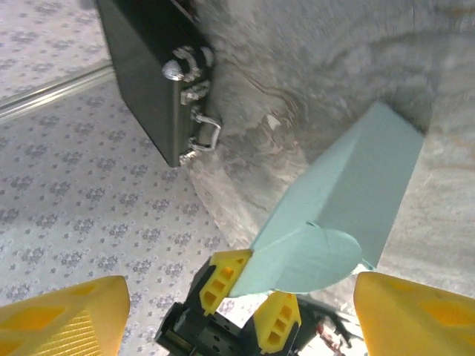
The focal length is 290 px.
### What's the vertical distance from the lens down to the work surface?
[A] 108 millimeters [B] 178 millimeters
B

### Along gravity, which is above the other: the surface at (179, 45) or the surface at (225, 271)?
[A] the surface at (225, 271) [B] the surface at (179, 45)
A

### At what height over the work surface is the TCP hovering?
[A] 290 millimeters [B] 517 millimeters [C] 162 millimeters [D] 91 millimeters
C

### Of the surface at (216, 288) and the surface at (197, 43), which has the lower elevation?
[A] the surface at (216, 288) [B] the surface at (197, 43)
B

